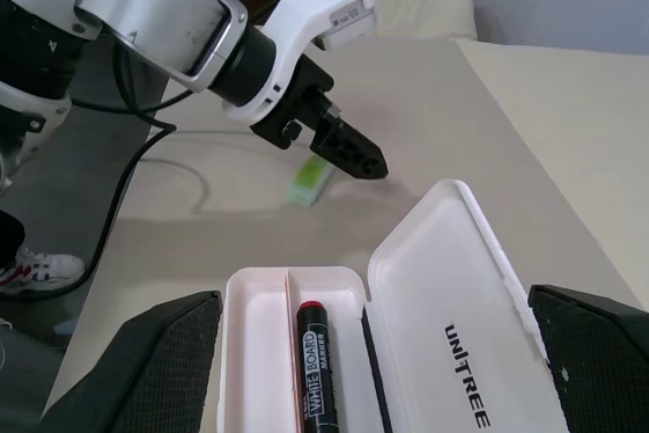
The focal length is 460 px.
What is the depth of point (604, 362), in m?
0.075
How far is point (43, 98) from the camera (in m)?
0.251
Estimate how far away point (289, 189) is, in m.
0.379
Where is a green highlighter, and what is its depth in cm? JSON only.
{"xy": [315, 174], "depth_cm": 39.0}
